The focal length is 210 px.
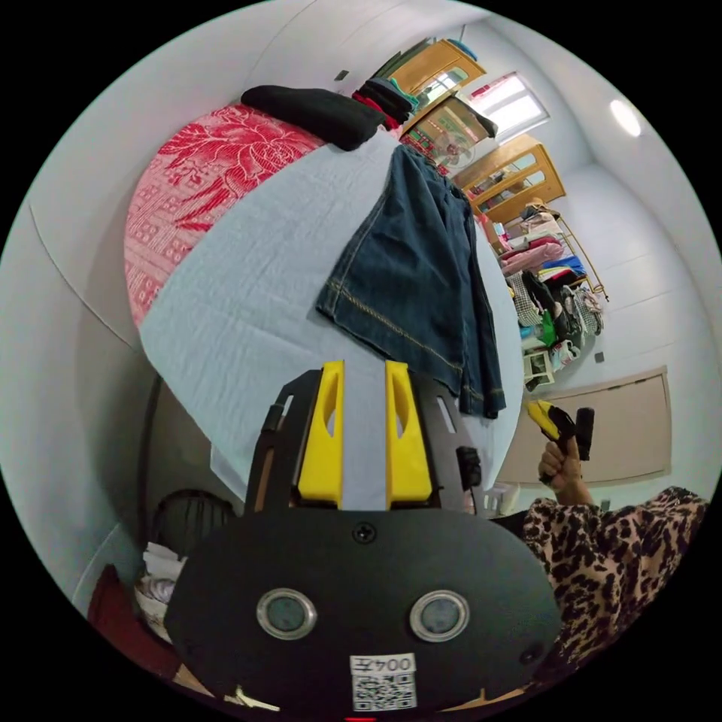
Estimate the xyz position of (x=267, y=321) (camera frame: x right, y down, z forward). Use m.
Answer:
(-0.098, -0.048, 0.200)

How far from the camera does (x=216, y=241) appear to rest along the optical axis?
176mm

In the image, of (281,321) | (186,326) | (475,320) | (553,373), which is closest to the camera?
(186,326)

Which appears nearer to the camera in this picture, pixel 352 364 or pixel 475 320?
pixel 352 364

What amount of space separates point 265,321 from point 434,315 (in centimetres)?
28.1

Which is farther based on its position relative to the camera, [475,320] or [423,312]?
[475,320]

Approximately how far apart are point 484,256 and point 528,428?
209.4cm

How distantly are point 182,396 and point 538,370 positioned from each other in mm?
2465

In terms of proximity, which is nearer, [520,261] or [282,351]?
[282,351]

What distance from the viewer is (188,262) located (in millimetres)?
156

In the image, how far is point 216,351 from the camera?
0.544ft

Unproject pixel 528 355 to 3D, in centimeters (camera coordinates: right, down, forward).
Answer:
(168.4, -13.3, 178.3)

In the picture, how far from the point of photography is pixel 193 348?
0.153 meters

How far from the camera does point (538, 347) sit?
5.509 feet

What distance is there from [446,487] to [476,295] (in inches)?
22.20

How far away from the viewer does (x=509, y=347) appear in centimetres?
62.9

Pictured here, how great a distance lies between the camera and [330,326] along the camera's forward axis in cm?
24.2

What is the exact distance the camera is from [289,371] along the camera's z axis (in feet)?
0.673

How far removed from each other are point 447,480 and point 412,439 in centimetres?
2.1

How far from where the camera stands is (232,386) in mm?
170

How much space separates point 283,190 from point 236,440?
1.104ft

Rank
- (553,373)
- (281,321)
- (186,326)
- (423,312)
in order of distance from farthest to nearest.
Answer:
(553,373) → (423,312) → (281,321) → (186,326)

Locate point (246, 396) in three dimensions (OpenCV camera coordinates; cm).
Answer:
(-10.7, 2.6, 17.6)
